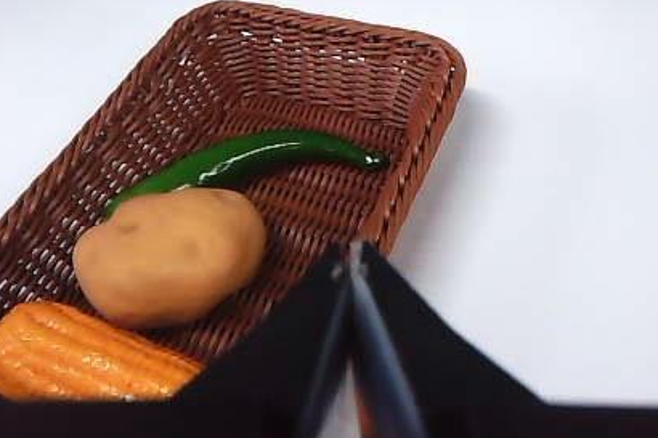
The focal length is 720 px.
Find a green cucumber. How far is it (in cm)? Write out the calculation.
Location: (244, 162)
Opposite edges: (238, 136), (247, 186)
Size in pixels = √((247 - 238)² + (186 - 136)²) = 51 px
Real size ≈ 3.2 cm
Distance = focal length · real size / size in pixels = 720 · 3.2 / 51 = 45.2 cm
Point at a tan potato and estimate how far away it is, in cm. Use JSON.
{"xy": [166, 252], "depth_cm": 34.6}
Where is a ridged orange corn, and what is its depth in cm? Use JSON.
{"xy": [84, 355], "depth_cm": 32.2}
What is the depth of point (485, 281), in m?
0.400
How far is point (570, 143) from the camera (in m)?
0.464
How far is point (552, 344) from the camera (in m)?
0.370
